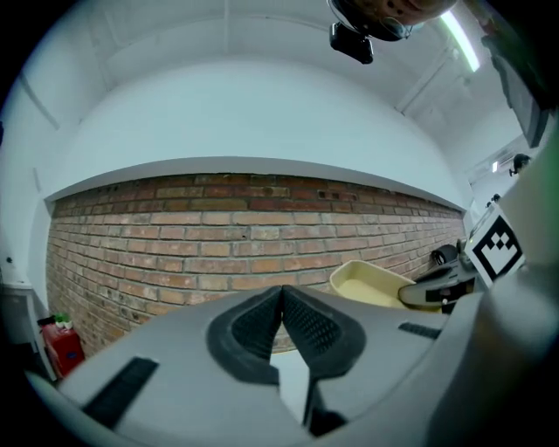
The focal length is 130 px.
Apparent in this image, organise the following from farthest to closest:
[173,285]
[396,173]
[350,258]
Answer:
[396,173] → [350,258] → [173,285]

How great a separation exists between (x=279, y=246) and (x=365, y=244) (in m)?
0.407

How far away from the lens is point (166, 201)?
1.445 ft

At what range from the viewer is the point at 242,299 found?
0.267 ft

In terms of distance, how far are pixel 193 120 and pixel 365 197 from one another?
0.891 m

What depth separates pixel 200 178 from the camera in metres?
0.490

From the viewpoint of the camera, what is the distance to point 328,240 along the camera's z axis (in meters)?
0.520

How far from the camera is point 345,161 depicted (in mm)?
475

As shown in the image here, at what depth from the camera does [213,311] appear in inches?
2.47

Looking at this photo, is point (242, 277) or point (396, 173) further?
point (396, 173)

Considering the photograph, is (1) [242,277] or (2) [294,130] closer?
(1) [242,277]

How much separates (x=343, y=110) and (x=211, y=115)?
0.746 metres

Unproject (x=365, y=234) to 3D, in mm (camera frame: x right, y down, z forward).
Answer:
(403, 54, 564)

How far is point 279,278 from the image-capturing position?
17.54 inches

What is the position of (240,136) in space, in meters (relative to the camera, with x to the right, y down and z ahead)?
(-0.144, -0.310, 0.413)

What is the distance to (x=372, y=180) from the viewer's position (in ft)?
1.774

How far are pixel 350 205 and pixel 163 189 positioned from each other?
0.855 m
